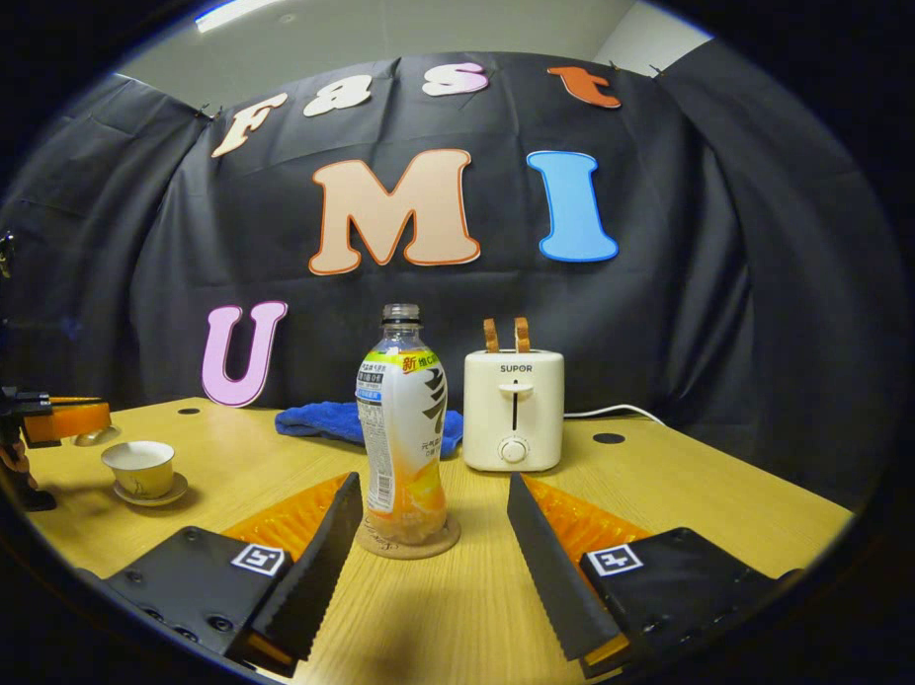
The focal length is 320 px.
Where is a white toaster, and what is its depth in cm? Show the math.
Position in the image: (513, 380)
Opposite edges: (463, 410), (563, 410)
Size in pixels = 563 - 463 = 100 px
Actual size ≈ 12.4 cm
Distance from the camera = focal length · actual size / size in pixels = 320 · 12.4 / 100 = 39.7 cm
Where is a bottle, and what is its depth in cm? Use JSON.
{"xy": [403, 395], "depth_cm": 19.2}
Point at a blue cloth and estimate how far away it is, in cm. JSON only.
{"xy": [328, 418], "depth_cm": 48.4}
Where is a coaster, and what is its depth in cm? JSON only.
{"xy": [438, 543], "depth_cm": 21.7}
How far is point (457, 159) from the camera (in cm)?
62.5
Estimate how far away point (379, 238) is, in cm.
66.7
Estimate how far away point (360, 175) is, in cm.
67.2
